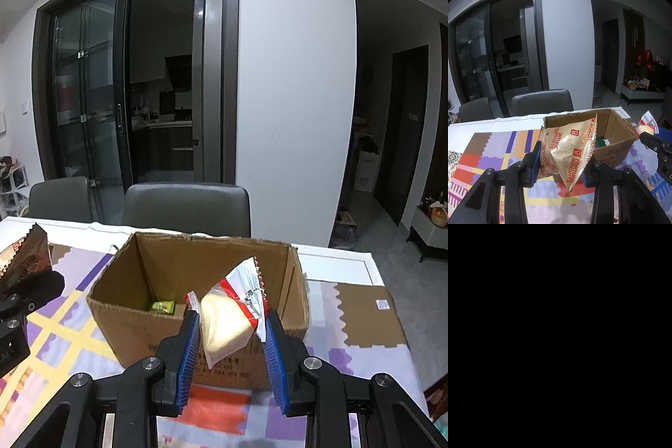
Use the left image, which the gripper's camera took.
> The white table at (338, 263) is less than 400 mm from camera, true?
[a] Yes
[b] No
[b]
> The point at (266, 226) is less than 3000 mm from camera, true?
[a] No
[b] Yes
[b]
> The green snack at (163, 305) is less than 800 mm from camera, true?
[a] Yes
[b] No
[a]
